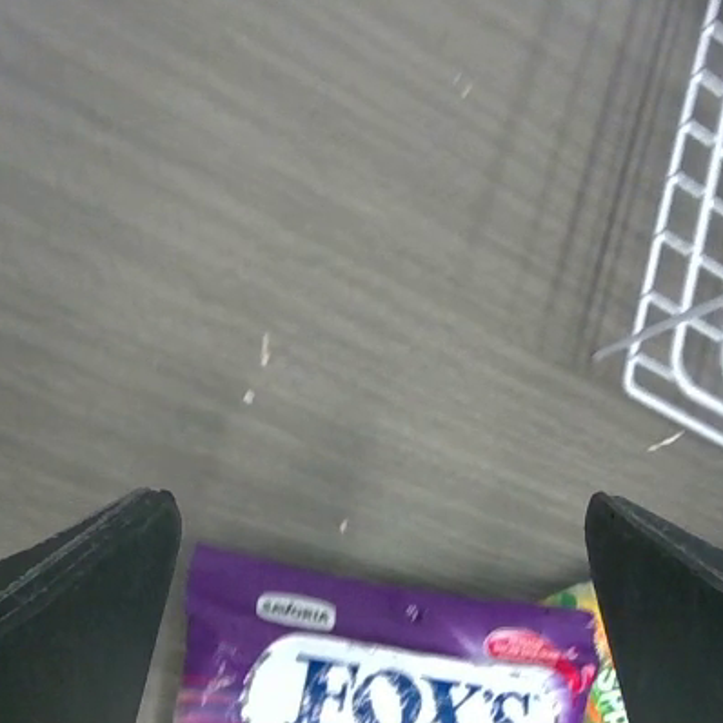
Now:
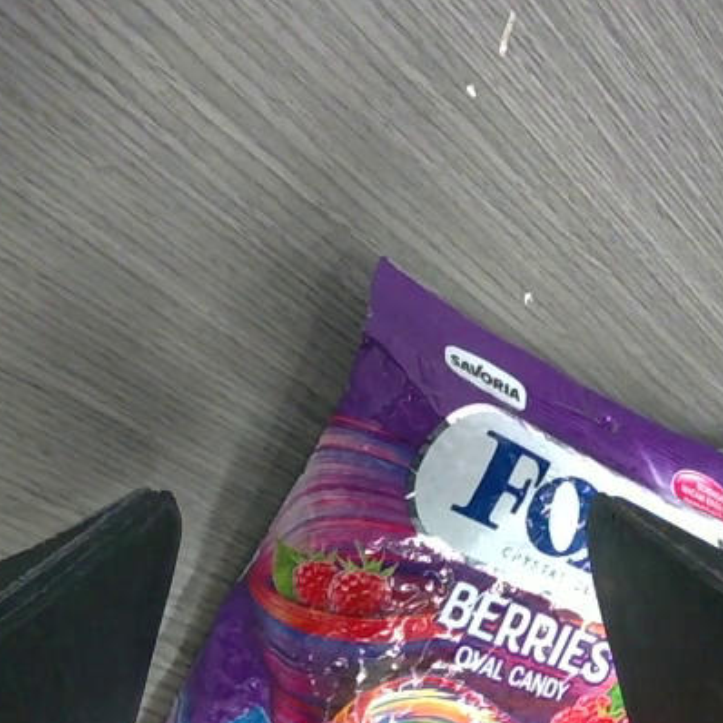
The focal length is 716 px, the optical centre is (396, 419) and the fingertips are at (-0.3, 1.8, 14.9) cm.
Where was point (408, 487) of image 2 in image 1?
[242, 720]
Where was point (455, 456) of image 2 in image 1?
[273, 685]
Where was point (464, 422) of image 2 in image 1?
[274, 656]
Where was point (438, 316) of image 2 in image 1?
[251, 574]
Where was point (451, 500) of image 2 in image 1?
[281, 719]
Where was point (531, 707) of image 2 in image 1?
out of view
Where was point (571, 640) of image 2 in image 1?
out of view
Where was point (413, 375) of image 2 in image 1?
[226, 632]
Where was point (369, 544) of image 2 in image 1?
out of view
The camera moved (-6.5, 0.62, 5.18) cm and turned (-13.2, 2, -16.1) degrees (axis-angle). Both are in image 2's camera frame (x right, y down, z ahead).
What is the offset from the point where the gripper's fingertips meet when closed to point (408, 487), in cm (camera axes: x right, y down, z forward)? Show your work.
In image 1: (242, 720)
Lens distortion: small
Corrected for the turn = (242, 720) rotated by (13.2, -2, 16.1) degrees = (174, 490)
Shift in x = 174 - 408 = -234 px
Pixels from centre = 174 - 396 = -222 px
Depth = (focal length * move right - pixels from centre * move ahead) / shift = (716 * (-6.5) - (-222) * 5.18) / (-234) = (-4654 - (-1149.96)) / (-234) = -3504.04 / (-234) = 15.0 cm
Right of the camera = (x - centre x) * depth / focal length = (408 - 396) * 15.0 / 716 = 0.3 cm
Down from the camera = (y - centre y) * depth / focal length = (487 - 419) * 15.0 / 716 = 1.4 cm
Offset = (right, down, depth) - fingertips = (0.3, 1.4, 15.0) - (-0.3, 1.8, 14.9) = (0.6, -0.4, 0.1) cm
Between the fingers? yes
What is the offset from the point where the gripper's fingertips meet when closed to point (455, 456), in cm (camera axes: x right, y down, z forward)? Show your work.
In image 1: (273, 685)
Lens distortion: small
Corrected for the turn = (273, 685) rotated by (13.2, -2, 16.1) degrees = (210, 467)
Shift in x = 210 - 455 = -245 px
Pixels from centre = 210 - 396 = -186 px
Depth = (focal length * move right - pixels from centre * move ahead) / shift = (716 * (-6.5) - (-186) * 5.18) / (-245) = (-4654 - (-963.48)) / (-245) = -3690.52 / (-245) = 15.1 cm
Right of the camera = (x - centre x) * depth / focal length = (455 - 396) * 15.1 / 716 = 1.2 cm
Down from the camera = (y - centre y) * depth / focal length = (456 - 419) * 15.1 / 716 = 0.8 cm
Offset = (right, down, depth) - fingertips = (1.2, 0.8, 15.1) - (-0.3, 1.8, 14.9) = (1.5, -1.0, 0.2) cm
Between the fingers? maybe
